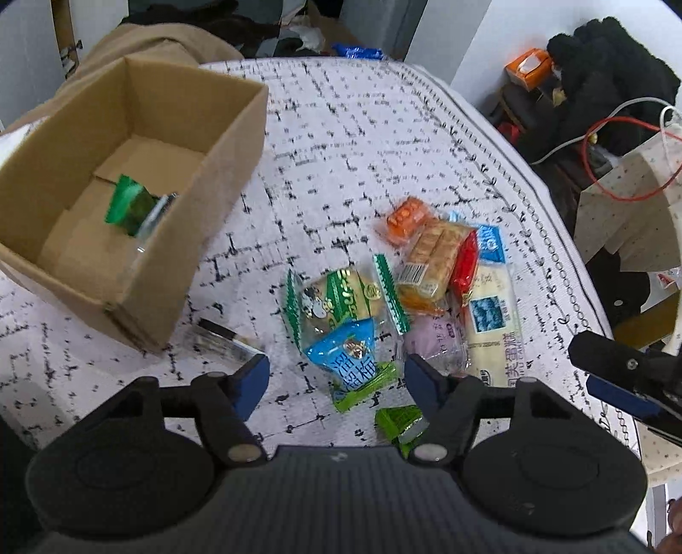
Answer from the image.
**the depth at pixel <281, 407>?**
7.7 inches

**Measure how far the cardboard box at <222, 141> and the patterned cloth at <362, 128> are from each other.**
8.5 inches

**Distance of the red packet at <465, 264> from the lens?**
9.1 inches

**how far away is the orange packet at <405, 217> from the camera in this shot**
9.9 inches

**Find the distance between the blue packet at <350, 358> and the cracker pack at <431, 260>.**
3.8 inches

**please estimate depth for the blue packet at <350, 358>**
7.5 inches

**Kindly provide the distance between the red packet at <465, 264> and the orange packet at <405, 217>.**
2.4 inches

